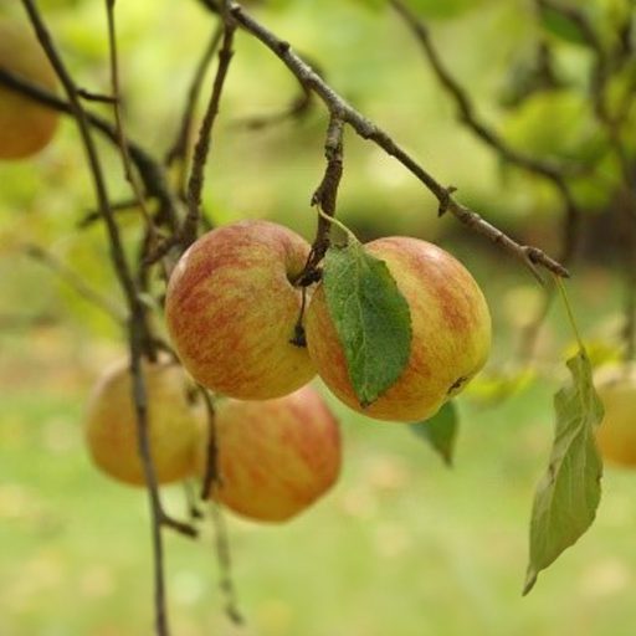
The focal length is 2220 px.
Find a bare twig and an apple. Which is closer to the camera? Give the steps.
Bare twig: pixel (132, 298), depth ≈ 100.2 cm
Apple: pixel (430, 326), depth ≈ 77.7 cm
Comparison: 77.7 < 100.2
Closer to the camera: apple
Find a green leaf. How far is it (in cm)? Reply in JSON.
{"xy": [568, 472], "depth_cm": 81.0}
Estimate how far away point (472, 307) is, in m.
0.784
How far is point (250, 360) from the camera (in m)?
0.799
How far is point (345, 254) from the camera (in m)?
0.755
